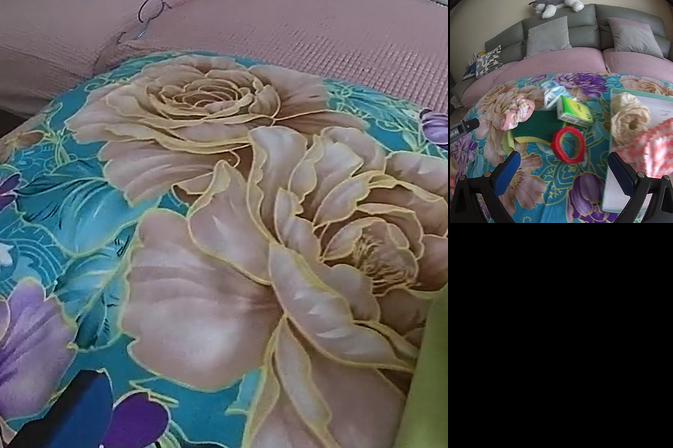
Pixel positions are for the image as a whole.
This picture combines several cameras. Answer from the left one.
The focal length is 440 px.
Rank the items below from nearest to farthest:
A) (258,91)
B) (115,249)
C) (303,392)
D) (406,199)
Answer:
1. (303,392)
2. (115,249)
3. (406,199)
4. (258,91)

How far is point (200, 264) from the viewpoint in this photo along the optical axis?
23.9cm

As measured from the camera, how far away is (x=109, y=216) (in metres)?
0.27

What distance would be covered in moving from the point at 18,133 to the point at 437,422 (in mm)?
381

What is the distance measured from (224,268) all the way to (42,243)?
118 millimetres

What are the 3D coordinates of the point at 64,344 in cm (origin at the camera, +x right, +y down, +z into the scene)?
(-8.5, 6.1, 21.1)

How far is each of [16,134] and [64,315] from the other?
207 mm

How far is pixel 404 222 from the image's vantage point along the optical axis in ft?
0.85

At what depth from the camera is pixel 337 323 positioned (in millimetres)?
210

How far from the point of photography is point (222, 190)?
0.914 feet

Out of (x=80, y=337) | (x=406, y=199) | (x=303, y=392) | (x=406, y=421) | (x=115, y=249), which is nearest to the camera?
(x=406, y=421)

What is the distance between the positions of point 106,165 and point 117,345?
139mm

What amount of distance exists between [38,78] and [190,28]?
0.32 metres

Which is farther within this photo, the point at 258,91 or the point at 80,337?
the point at 258,91

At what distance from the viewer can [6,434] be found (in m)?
0.18

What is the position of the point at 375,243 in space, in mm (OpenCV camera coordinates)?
(90, 11, 246)

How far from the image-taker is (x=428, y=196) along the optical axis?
0.28 m

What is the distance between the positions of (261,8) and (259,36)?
118 mm

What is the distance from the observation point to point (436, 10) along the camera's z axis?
58.5 centimetres

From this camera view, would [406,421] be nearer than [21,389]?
Yes

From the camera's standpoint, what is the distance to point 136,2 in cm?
68.8

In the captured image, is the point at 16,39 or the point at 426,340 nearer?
the point at 426,340

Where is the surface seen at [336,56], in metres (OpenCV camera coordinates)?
(0.122, -0.191, 0.454)
